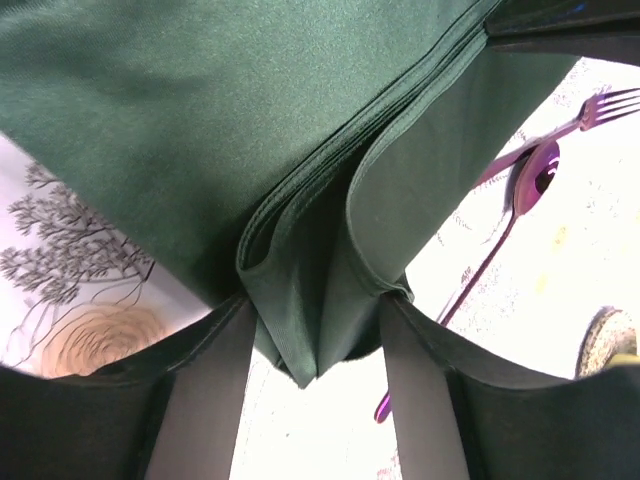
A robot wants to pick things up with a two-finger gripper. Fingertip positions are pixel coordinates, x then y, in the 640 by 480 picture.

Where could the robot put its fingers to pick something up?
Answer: [[501, 225], [550, 129]]

